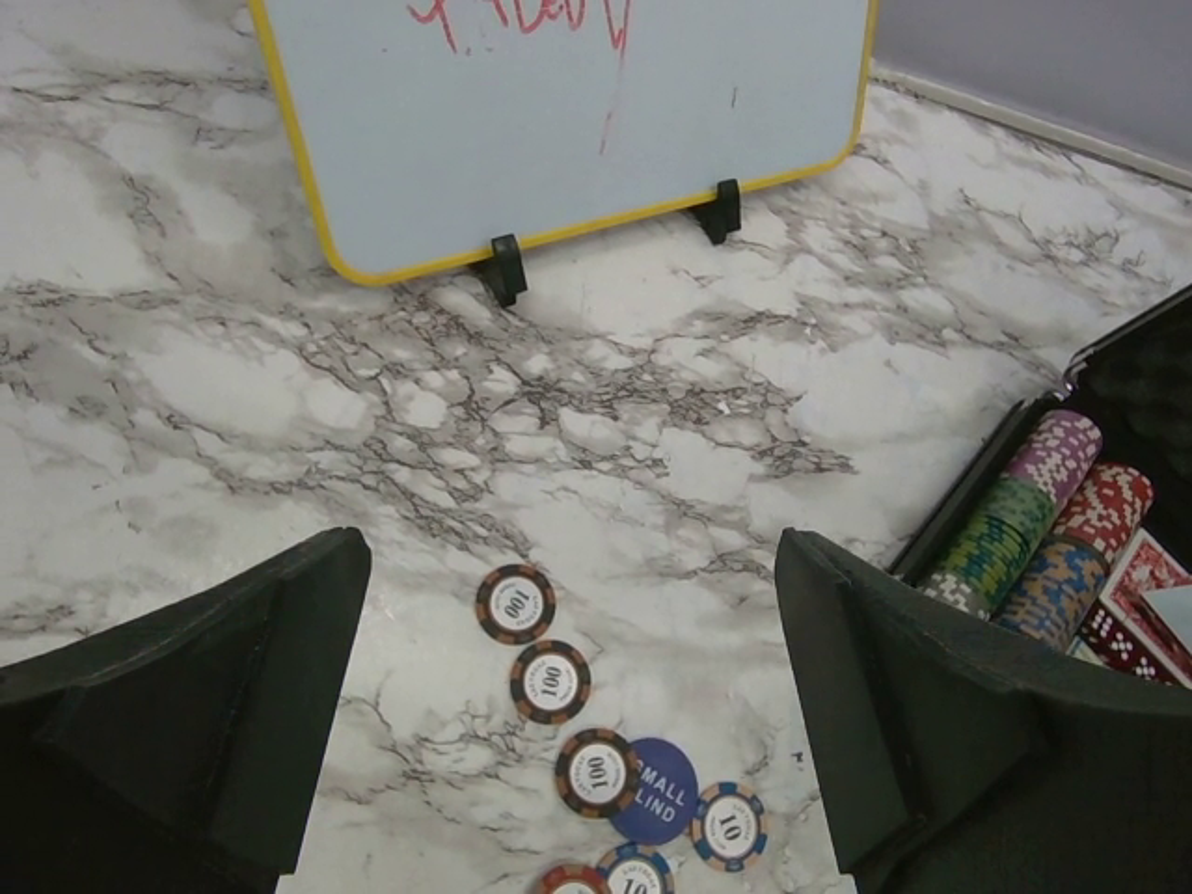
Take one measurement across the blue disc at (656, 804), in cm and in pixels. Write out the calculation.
Physical size ≈ 4.7 cm
Edges: (646, 844), (673, 744)
Size in pixels = √((673 - 646)² + (844 - 744)²) = 104 px
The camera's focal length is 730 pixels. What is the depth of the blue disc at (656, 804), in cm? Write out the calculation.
Depth = focal length · physical size / size in pixels = 730 · 4.7 / 104 = 33.0 cm
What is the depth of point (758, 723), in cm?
37.7
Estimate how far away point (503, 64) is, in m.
0.352
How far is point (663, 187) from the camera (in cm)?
42.8
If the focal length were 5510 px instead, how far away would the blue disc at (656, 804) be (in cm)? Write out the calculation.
Depth = focal length · physical size / size in pixels = 5510 · 4.7 / 104 = 249.0 cm
